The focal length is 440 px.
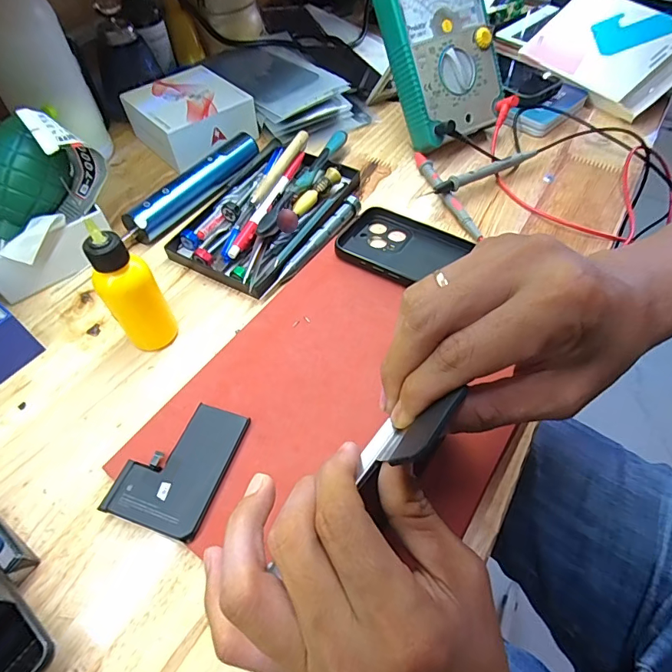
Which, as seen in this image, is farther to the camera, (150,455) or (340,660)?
(150,455)

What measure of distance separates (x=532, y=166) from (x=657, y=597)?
0.407 meters

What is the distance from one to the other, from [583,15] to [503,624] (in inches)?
41.68

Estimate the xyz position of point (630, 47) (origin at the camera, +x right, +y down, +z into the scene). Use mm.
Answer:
(336, -330, 500)

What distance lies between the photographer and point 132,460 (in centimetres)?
26.3

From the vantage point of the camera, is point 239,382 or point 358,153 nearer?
point 239,382

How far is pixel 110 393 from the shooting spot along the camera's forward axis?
30.3 cm

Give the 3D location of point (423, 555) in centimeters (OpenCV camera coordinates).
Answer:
(3.5, 8.8, 17.6)

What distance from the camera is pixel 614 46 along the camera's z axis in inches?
19.89

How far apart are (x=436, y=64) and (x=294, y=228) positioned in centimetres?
21.5

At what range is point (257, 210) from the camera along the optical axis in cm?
37.7

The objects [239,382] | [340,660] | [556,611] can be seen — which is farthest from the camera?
[556,611]

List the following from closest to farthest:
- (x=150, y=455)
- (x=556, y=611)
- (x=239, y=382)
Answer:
(x=150, y=455)
(x=239, y=382)
(x=556, y=611)

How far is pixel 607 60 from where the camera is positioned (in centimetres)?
50.1

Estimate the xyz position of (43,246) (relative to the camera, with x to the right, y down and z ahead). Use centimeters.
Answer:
(-22.4, -6.8, 33.5)

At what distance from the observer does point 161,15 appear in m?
0.504

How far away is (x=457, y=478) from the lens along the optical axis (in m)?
0.255

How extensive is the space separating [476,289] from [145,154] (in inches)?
17.19

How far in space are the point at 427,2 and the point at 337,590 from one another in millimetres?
486

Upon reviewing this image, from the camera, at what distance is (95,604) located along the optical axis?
9.01 inches

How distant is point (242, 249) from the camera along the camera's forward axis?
1.180ft

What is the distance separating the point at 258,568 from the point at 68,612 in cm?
14.4

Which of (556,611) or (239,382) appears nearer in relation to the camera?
(239,382)
